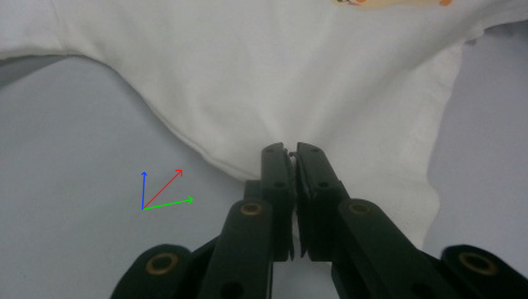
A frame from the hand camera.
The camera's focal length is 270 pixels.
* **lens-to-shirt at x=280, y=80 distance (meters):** 0.154
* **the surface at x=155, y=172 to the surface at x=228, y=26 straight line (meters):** 0.100
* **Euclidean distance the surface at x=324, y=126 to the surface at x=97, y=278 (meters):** 0.118
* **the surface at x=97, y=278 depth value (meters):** 0.104
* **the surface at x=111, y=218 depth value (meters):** 0.113
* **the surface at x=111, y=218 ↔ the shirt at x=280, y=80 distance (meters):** 0.109
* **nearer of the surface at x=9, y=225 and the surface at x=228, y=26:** surface at x=9, y=225
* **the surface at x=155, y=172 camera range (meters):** 0.125
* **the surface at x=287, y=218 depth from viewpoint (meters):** 0.078
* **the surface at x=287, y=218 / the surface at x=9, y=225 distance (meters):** 0.109
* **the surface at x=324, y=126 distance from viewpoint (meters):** 0.138
